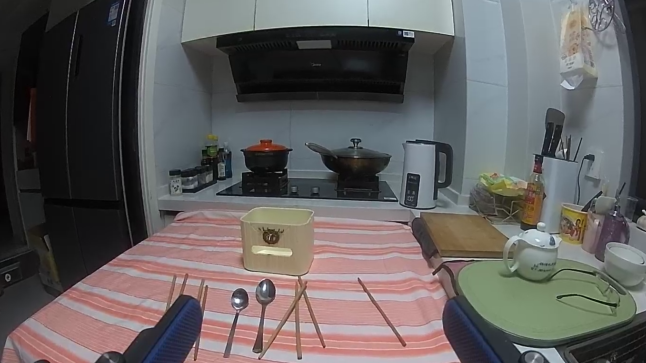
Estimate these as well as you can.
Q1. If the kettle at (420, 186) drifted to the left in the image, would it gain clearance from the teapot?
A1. yes

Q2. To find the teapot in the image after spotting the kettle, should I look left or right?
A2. right

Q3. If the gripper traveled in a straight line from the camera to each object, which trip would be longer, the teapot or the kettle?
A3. the kettle

